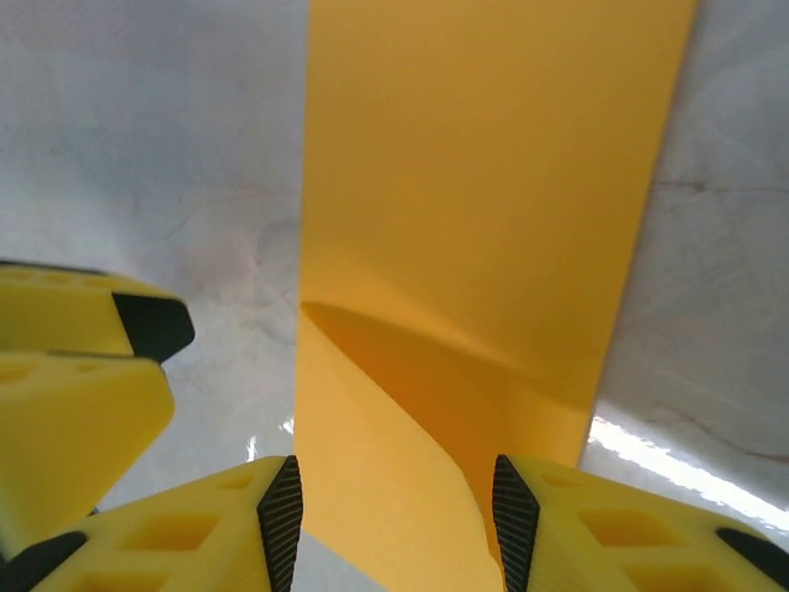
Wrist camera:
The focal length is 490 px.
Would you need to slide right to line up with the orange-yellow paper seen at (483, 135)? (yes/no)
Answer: yes
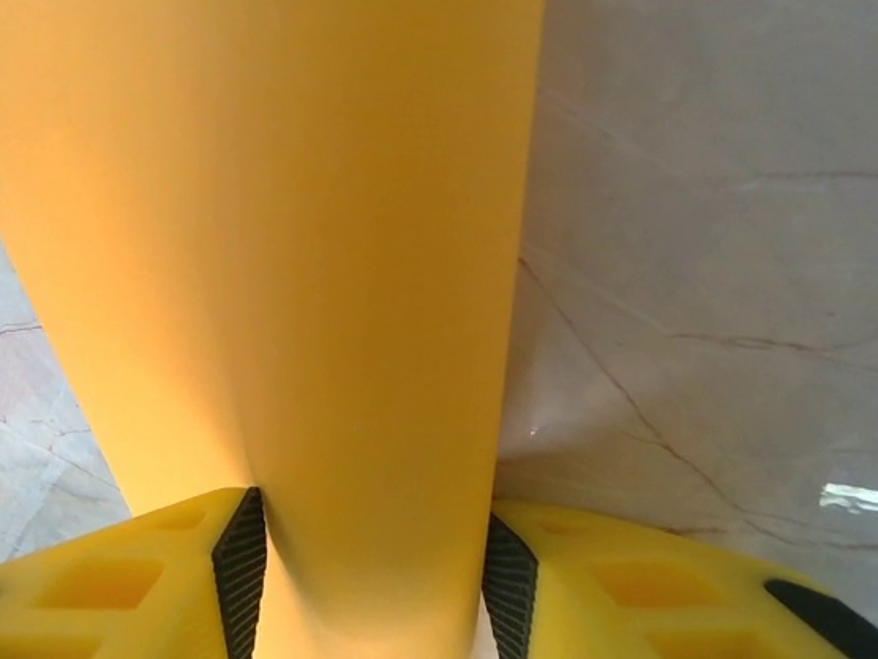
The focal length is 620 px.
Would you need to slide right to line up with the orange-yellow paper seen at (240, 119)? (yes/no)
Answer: no
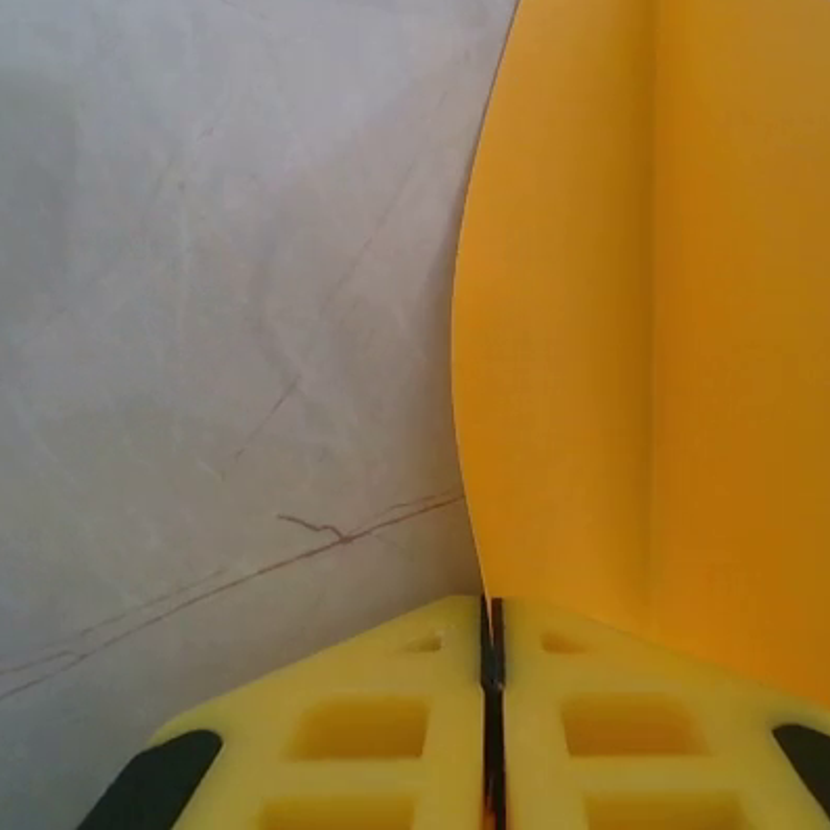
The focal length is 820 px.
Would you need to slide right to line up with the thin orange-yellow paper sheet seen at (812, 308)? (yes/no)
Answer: yes
